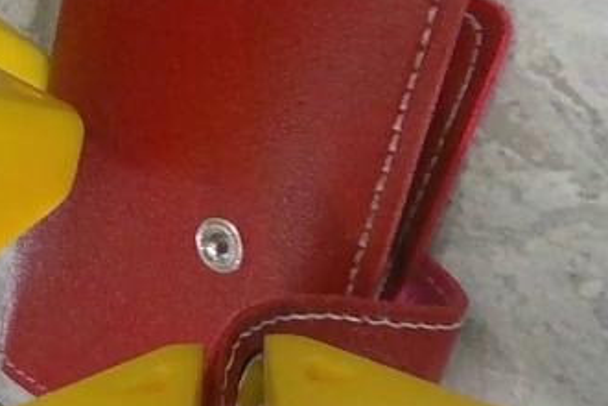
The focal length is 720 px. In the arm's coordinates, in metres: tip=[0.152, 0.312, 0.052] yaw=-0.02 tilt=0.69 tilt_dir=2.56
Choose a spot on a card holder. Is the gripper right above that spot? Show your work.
Card holder: at (280, 76)
Going straight down, the gripper lands at: (235, 373)
Offset right in the picture ≈ -0.002 m
Offset up in the picture ≈ 0.037 m
Picture right, in the arm's axes = (cos(yaw), sin(yaw)) = (cos(-0.02), sin(-0.02)) = (1.000, -0.020)
Picture up, in the arm's axes = (-sin(yaw), cos(yaw)) = (0.020, 1.000)
Move = offset right × picture right + offset up × picture up = -0.002 × (1.000, -0.020) + 0.037 × (0.020, 1.000) = (-0.001, 0.037) m
Goal = tip + move = (0.152, 0.312) + (-0.001, 0.037) = (0.151, 0.349) m
Length of the move = √((-0.001)² + 0.037²) = 0.037 m
Lined up (within 0.02 m)? 0.037 ≥ 0.02, so no
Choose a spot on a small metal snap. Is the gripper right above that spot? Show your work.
Small metal snap: at (218, 238)
Going straight down, the gripper lands at: (235, 373)
Offset right in the picture ≈ -0.014 m
Offset up in the picture ≈ 0.011 m
Picture right, in the arm's axes = (cos(yaw), sin(yaw)) = (cos(-0.02), sin(-0.02)) = (1.000, -0.020)
Picture up, in the arm's axes = (-sin(yaw), cos(yaw)) = (0.020, 1.000)
Move = offset right × picture right + offset up × picture up = -0.014 × (1.000, -0.020) + 0.011 × (0.020, 1.000) = (-0.014, 0.011) m
Goal = tip + move = (0.152, 0.312) + (-0.014, 0.011) = (0.138, 0.323) m
Length of the move = √((-0.014)² + 0.011²) = 0.018 m
Lined up (within 0.02 m)? 0.018 < 0.02, so yes
